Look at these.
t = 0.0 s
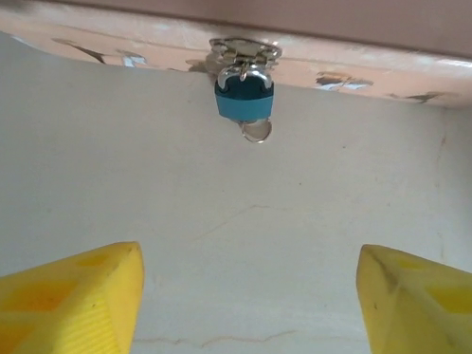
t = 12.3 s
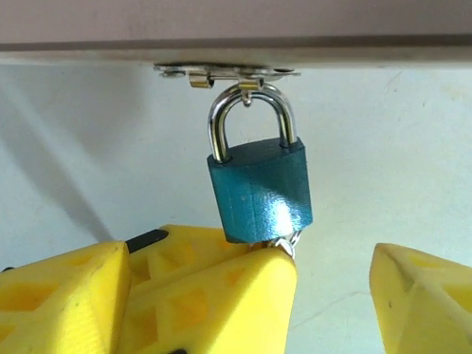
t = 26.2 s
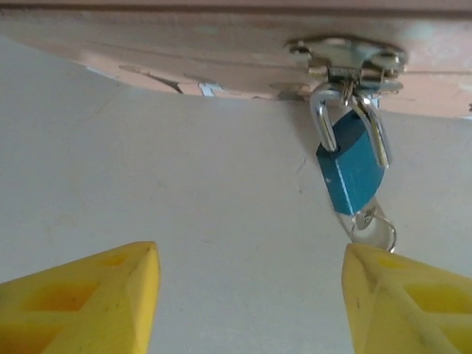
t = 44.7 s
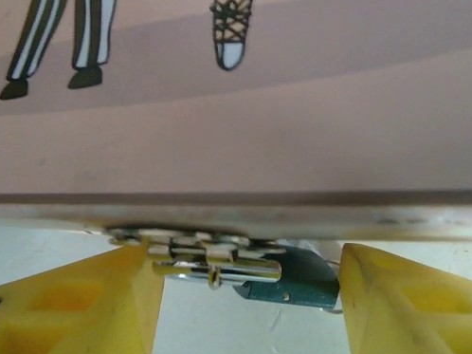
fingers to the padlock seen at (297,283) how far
Looks like 0.5 inches.
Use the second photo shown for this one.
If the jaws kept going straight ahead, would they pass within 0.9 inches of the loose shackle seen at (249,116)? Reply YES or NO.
YES
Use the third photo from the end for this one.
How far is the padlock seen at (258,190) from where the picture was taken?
Maybe 3.6 inches.
